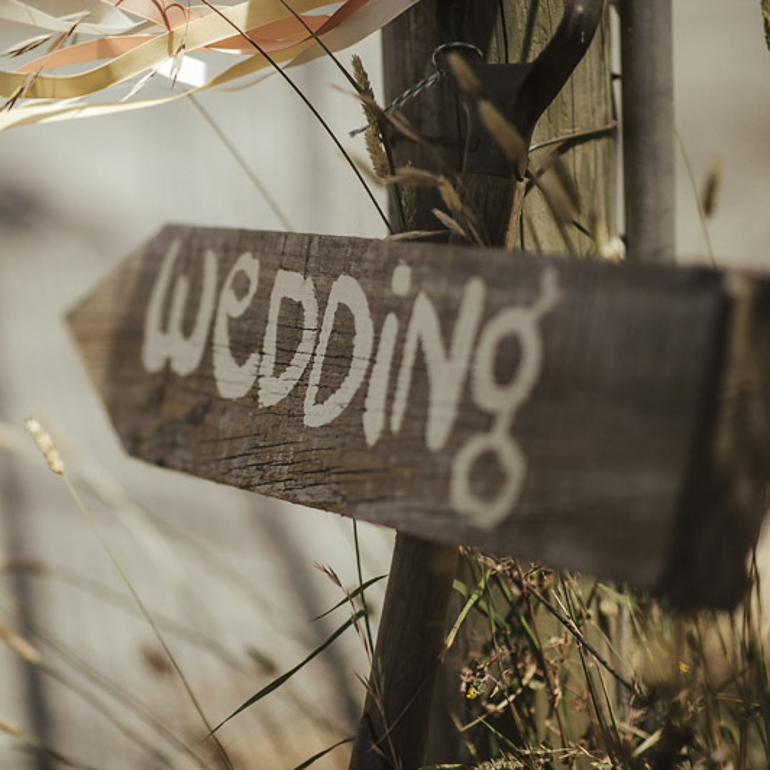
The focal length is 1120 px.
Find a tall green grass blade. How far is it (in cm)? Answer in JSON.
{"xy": [291, 670], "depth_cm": 70.7}
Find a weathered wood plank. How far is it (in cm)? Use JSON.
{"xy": [469, 401], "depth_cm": 56.9}
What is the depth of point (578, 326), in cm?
53.7
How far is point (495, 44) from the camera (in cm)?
77.3
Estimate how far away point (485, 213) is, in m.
0.668
